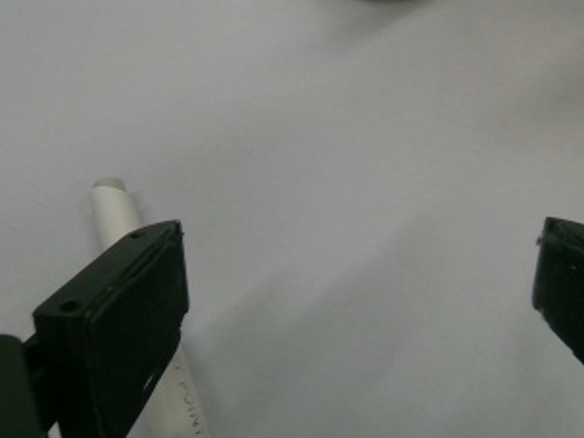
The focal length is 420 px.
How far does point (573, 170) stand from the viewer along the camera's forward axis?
160mm

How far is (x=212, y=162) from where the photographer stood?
16.0 centimetres

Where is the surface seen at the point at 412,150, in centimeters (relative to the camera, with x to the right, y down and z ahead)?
(4.8, -2.7, 16.4)

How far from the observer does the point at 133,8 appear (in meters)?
0.208

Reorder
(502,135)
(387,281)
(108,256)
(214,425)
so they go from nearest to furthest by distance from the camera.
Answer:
(108,256) < (214,425) < (387,281) < (502,135)

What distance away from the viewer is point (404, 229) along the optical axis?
5.72 inches

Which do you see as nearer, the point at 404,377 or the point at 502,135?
the point at 404,377

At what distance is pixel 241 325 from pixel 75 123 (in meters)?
0.107

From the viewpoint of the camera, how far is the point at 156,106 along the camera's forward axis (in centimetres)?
17.4

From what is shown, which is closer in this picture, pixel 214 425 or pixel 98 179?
pixel 214 425

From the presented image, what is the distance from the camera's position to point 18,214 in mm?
146

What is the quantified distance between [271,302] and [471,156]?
0.099 meters

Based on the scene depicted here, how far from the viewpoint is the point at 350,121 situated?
171 millimetres

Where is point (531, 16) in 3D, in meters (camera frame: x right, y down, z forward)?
(0.129, -0.110, 0.215)

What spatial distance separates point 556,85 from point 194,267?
18.0cm

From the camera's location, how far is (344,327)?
12.7 centimetres

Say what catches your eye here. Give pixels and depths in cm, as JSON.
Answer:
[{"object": "white pen", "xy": [116, 210], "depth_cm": 13.5}]

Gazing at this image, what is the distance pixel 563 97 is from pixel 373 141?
96mm
